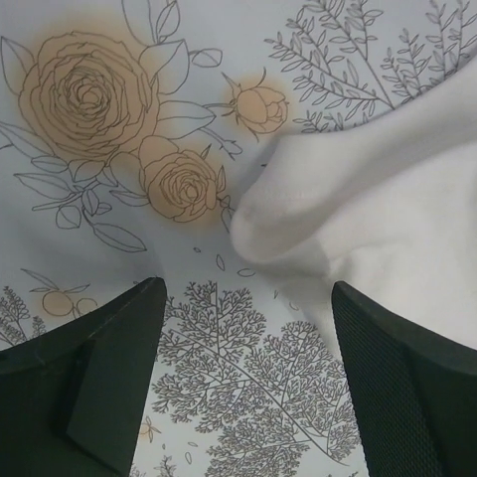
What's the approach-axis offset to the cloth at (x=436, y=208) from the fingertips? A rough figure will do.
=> roughly 2 centimeters
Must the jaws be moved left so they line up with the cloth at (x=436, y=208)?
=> nope
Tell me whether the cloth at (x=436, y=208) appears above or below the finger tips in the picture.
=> above
